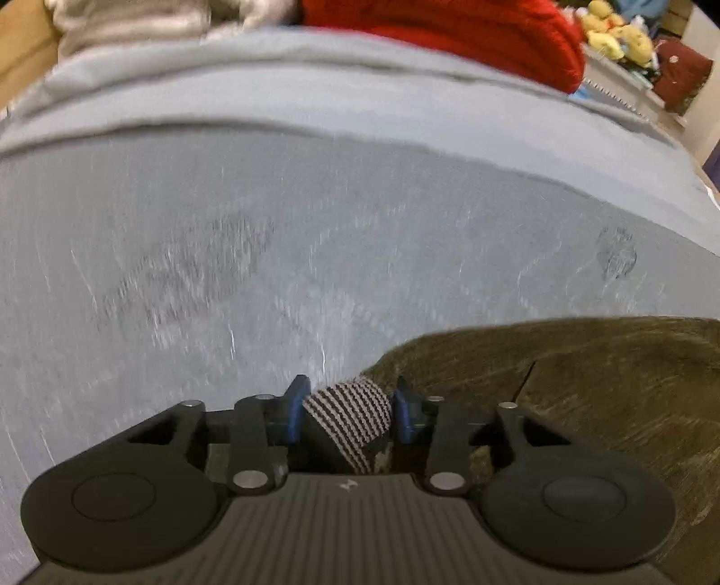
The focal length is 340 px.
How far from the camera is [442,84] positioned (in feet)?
1.39

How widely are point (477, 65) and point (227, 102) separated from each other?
452 mm

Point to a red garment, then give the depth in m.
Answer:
(449, 32), 0.439 m

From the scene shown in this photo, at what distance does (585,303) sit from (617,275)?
8.7 cm

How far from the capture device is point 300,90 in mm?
352

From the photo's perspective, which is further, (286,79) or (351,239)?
(286,79)

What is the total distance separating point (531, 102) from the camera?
1.479 ft

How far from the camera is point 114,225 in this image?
233 millimetres

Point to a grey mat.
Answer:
[315, 252]

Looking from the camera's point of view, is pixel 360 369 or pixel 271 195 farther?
pixel 271 195

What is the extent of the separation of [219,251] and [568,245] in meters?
0.33

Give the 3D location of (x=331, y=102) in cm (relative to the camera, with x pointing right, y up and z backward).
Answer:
(-2.8, 23.8, -34.5)

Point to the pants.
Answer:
(585, 386)

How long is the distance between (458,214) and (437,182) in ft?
0.14

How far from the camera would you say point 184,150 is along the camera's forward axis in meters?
0.29

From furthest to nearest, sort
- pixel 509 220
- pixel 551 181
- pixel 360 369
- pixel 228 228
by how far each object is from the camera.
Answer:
1. pixel 551 181
2. pixel 509 220
3. pixel 228 228
4. pixel 360 369

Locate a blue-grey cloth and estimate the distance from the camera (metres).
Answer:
(360, 103), 0.354 metres

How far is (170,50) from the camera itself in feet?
1.14

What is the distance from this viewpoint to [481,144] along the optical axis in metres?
0.36

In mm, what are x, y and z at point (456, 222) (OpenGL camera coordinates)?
(90, 72, -284)

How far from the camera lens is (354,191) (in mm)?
284
